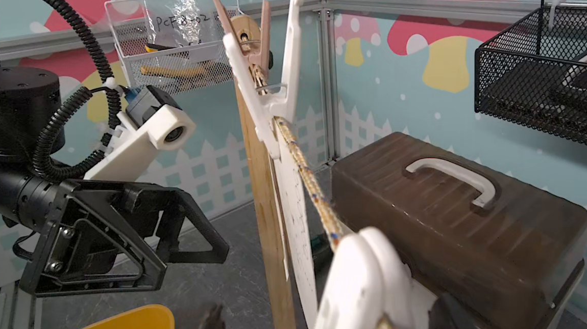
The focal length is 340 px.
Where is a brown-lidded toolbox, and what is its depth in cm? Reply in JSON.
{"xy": [487, 239], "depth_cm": 39.1}
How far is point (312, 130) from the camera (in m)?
1.003
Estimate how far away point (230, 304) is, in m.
0.602
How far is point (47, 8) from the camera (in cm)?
58.1
